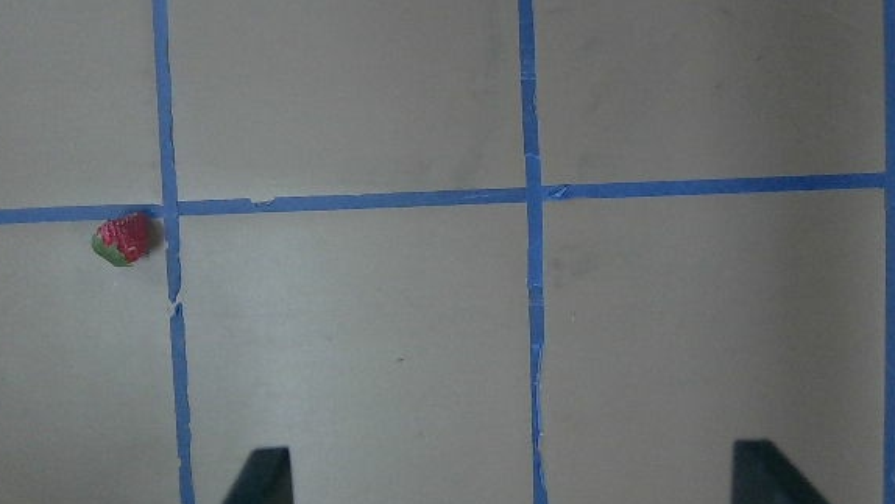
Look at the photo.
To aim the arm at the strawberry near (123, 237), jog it 22 cm to the left and 0 cm up.
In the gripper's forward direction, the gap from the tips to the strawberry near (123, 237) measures 30 cm.
